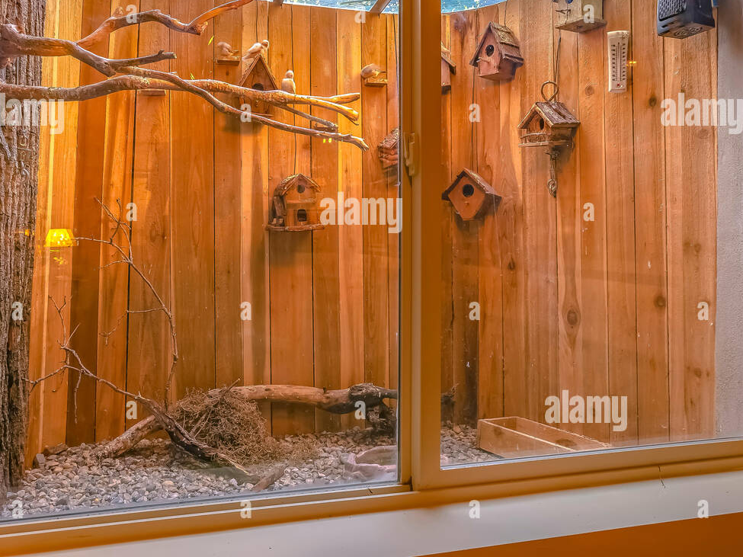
Prompt: Along the viewing direction, how far away is the driftwood branch at pixel <154, 80>?
[1] 2.48 m [2] 1.53 m
Response: [2]

